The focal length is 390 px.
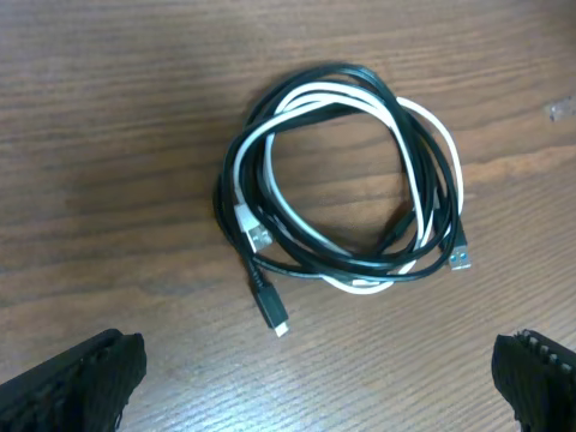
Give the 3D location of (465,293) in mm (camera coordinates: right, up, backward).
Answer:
(111, -49, -235)

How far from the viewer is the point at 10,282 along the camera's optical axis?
0.180 meters

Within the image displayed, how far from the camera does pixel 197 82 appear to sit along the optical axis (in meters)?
0.222

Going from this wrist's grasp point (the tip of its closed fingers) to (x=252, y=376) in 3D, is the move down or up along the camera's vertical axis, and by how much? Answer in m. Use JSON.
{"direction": "down", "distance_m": 0.046}

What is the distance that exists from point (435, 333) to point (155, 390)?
0.504 ft

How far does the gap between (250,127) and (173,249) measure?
72mm

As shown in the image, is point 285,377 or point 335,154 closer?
point 285,377

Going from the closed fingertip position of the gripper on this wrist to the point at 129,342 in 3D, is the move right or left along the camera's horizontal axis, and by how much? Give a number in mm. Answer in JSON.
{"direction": "left", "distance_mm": 43}

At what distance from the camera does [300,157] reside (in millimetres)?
227

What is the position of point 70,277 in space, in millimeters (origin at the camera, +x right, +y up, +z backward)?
(-99, -28, -186)

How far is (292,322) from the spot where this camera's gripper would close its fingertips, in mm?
113

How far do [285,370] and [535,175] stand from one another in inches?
8.86

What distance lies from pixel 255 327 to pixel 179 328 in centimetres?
3.6

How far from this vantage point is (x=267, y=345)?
0.657 feet

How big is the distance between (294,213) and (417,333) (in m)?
0.103

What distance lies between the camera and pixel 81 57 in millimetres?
209

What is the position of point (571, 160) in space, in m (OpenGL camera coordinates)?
(0.221, 0.044, -0.284)

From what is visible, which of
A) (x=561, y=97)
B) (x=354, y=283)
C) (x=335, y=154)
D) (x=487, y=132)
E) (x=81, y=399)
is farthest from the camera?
(x=561, y=97)

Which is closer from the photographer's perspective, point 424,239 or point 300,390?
point 300,390

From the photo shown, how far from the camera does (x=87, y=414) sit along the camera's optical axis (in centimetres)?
7.5

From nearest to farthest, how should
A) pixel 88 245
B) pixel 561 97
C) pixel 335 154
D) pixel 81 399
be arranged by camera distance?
1. pixel 81 399
2. pixel 88 245
3. pixel 335 154
4. pixel 561 97

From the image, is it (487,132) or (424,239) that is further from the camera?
(487,132)

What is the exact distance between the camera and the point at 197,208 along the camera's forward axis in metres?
0.207

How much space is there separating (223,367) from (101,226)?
9.0 cm

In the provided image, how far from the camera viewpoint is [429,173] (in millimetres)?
229

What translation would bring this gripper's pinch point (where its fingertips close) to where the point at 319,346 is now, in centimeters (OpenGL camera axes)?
(1.0, -3.5, -11.2)

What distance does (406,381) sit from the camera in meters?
0.214
